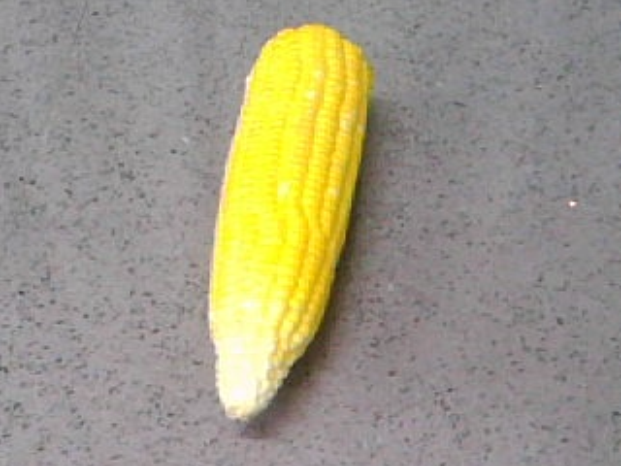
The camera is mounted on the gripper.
1. Let's figure out how wide the corn is. I need it in cm.
4.5
